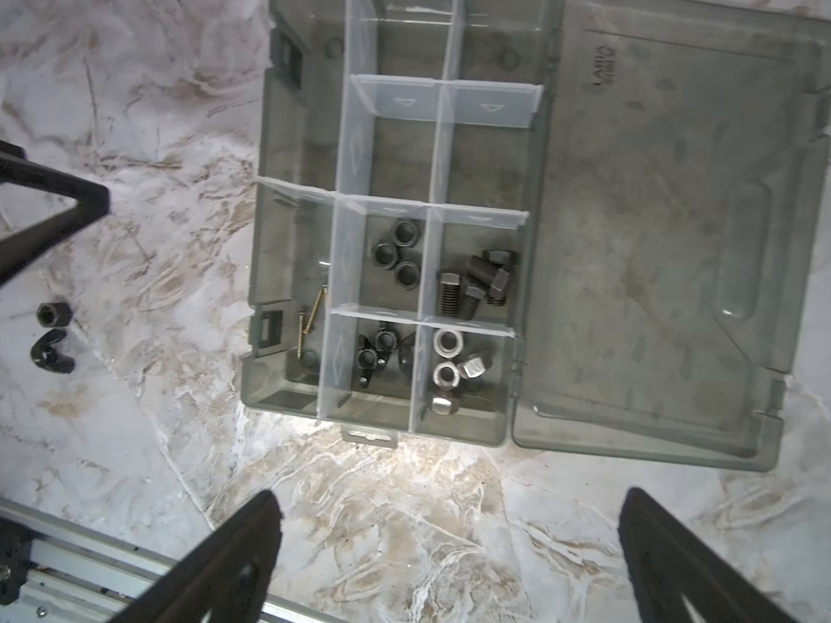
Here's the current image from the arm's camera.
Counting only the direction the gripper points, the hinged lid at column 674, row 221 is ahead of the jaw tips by 20.5 centimeters.
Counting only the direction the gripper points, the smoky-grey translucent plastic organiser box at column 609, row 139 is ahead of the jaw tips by 23.4 centimeters.
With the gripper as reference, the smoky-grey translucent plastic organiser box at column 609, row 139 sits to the right.
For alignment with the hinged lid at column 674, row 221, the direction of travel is right.
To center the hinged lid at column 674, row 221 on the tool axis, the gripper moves 17.4 centimeters to the right and 2.3 centimeters up.
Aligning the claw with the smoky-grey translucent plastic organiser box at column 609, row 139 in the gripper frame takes 12.5 centimeters to the right and 7.6 centimeters up.
